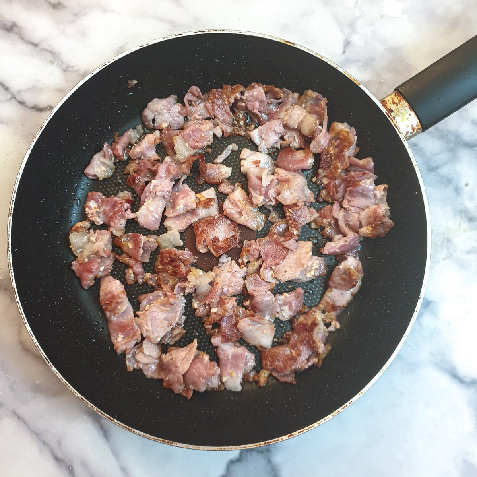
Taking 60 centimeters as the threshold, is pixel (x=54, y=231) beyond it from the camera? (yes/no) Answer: No
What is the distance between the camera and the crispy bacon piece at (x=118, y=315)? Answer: 36.5 centimeters
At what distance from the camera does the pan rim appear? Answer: 34.1 centimeters
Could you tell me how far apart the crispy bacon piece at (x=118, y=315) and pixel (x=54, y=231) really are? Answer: 7.3 centimeters
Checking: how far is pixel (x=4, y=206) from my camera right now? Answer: 37.8 centimeters
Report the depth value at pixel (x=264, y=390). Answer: 36.9 centimeters
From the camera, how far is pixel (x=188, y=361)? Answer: 35.6 centimeters
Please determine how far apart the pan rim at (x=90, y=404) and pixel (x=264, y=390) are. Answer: 11.5 centimeters
